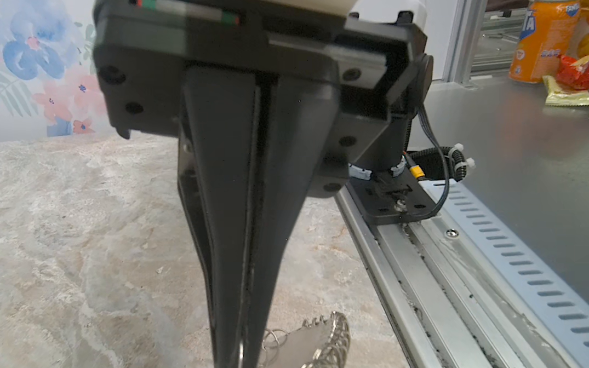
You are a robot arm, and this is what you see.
**Answer this for the image: point (487, 214) closer to the camera than point (50, 315)?
A) No B) Yes**
A) No

**does point (216, 55) sit closer to the lens than point (164, 250) does
A) No B) Yes**
B) Yes

**How much distance lies between point (487, 214) and point (216, 55), point to point?
A) 9 inches B) 14 inches C) 5 inches**
B) 14 inches

**What is the distance between the camera and point (66, 272)?
A) 12 inches B) 18 inches**
A) 12 inches

**What's the camera's distance to point (252, 362)? Roughly is fine.**
4 inches

